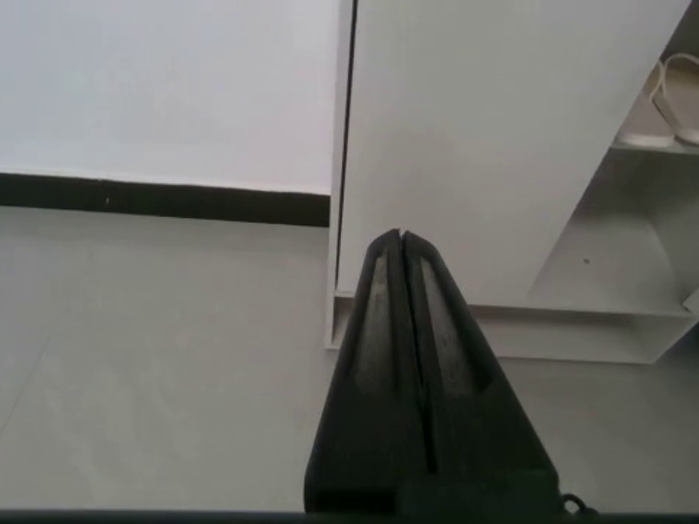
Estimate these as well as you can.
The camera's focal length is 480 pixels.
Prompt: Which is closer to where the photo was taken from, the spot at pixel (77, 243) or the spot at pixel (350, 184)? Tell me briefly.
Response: The spot at pixel (350, 184), it seems.

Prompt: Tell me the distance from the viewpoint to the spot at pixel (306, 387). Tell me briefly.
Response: 61.1 cm, roughly.

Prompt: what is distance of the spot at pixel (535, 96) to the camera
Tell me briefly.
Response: Looks like 36.6 cm.

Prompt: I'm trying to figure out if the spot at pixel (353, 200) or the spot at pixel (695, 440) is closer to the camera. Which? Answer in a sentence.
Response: Pretty sure it's the spot at pixel (353, 200).

